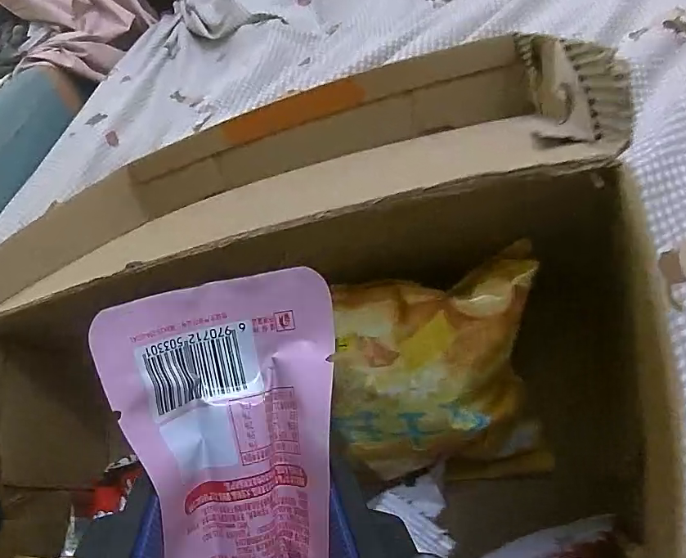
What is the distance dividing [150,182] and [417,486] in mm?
282

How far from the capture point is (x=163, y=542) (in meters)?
0.092

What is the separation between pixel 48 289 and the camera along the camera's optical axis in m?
0.195

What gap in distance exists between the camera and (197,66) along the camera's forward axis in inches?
29.91

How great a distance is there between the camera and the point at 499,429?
0.172 metres

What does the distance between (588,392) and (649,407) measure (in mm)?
81

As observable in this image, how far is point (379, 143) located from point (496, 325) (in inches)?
7.19

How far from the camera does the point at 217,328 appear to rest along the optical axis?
0.354 feet

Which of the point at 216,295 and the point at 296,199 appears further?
the point at 296,199

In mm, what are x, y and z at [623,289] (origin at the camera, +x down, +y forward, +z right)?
(0, 126, 79)

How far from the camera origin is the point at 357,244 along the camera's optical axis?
150 mm

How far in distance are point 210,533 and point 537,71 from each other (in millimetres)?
247

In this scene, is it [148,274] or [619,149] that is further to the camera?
[148,274]

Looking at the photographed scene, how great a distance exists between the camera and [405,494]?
173 mm

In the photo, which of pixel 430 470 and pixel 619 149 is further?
pixel 430 470

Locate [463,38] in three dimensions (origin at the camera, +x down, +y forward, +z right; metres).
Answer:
(-0.227, 0.430, 0.121)

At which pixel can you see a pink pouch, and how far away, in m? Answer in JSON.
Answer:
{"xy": [235, 456], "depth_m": 0.103}

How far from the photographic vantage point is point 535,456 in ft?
0.593

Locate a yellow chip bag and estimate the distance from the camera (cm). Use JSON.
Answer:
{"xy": [429, 390], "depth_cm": 14.6}

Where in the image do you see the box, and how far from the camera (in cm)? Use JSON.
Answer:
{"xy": [265, 243], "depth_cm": 15.0}
